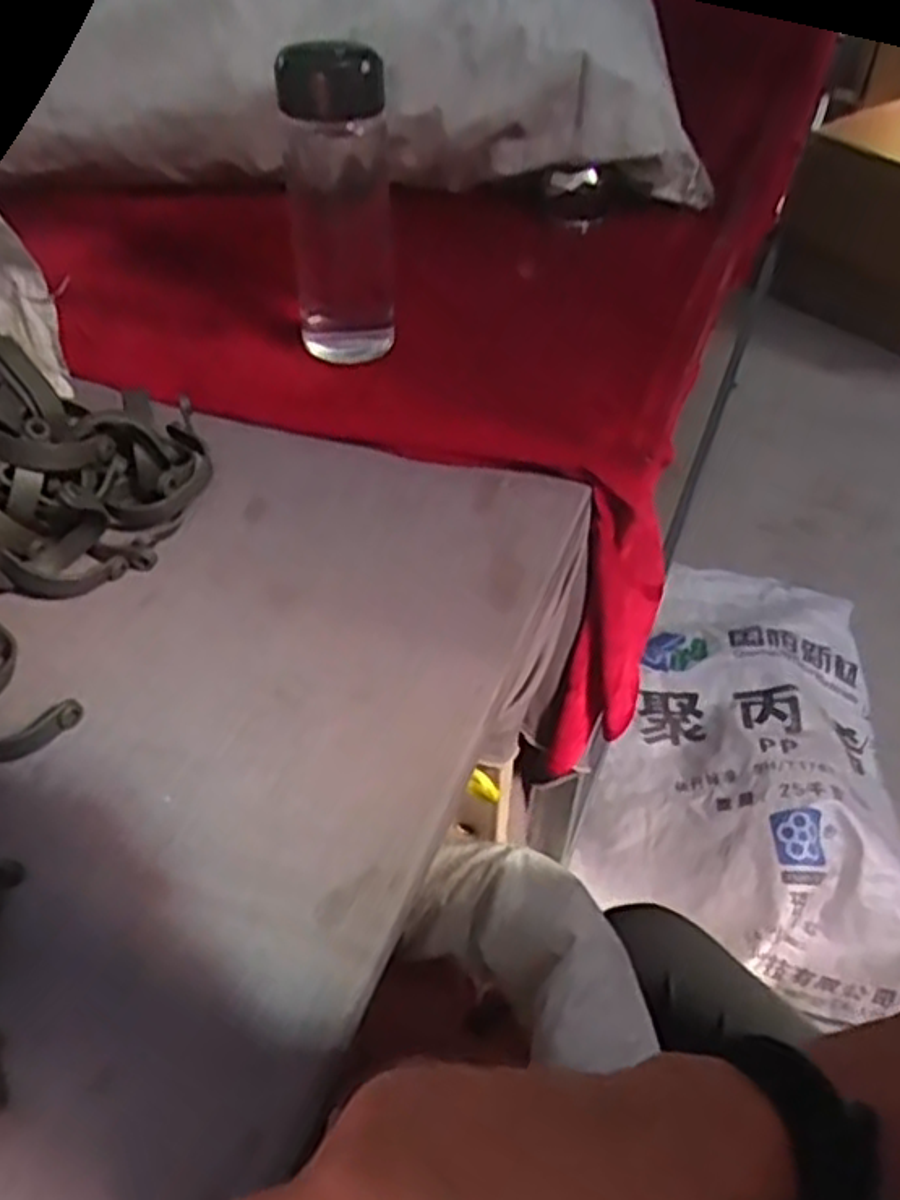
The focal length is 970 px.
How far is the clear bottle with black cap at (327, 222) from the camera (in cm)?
68.8
